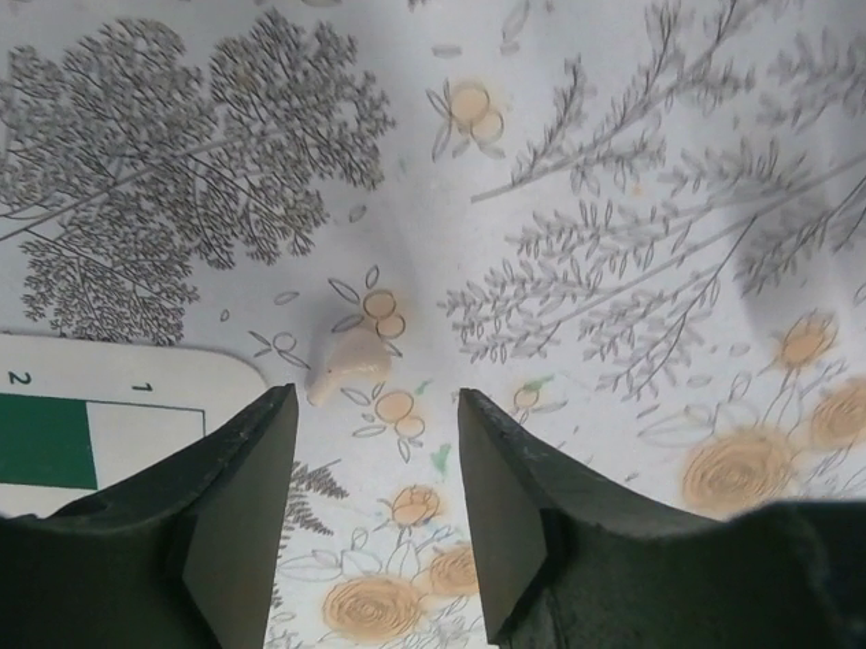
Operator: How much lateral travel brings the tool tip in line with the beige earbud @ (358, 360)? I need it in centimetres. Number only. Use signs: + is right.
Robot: -0.6
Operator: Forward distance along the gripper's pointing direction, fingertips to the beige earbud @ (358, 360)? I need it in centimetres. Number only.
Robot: 2.9
